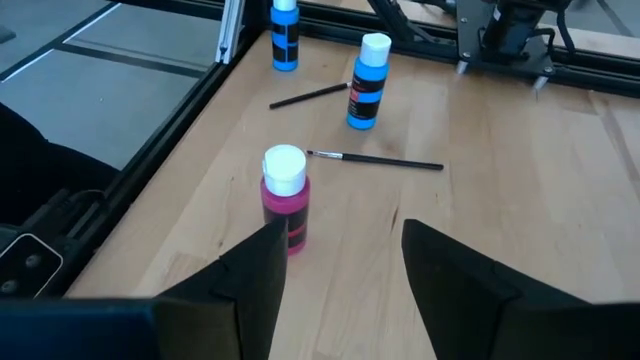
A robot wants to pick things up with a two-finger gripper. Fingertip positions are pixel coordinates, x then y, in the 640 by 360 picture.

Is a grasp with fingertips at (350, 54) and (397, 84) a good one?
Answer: Yes

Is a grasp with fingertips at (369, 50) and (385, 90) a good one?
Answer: Yes

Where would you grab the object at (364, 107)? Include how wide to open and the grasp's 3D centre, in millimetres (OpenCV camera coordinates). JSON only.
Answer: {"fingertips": [[344, 65], [398, 74]], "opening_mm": 54, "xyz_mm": [52, -106, 320]}

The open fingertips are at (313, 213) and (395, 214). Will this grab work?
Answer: No

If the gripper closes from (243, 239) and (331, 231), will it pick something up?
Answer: No

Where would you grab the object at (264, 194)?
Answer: [[245, 194], [325, 190]]

